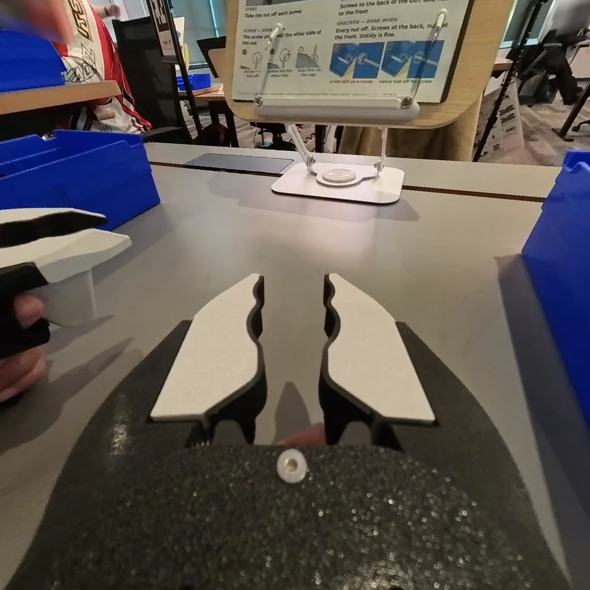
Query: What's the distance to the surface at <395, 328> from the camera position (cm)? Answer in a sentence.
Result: In camera coordinates, the surface at <395, 328> has a depth of 9.0 cm.
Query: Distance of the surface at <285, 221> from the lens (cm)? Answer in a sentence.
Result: The surface at <285, 221> lies at roughly 37.0 cm from the camera.
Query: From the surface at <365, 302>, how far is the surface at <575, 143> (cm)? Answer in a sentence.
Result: The estimated distance from the surface at <575, 143> to the surface at <365, 302> is 443.3 cm.
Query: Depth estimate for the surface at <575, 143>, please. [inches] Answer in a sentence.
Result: From where the picture was taken, the surface at <575, 143> is about 109.0 in away.
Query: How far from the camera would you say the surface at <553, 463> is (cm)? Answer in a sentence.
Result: The surface at <553, 463> is at a depth of 14.5 cm.
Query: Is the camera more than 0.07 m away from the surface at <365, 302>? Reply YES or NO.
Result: YES
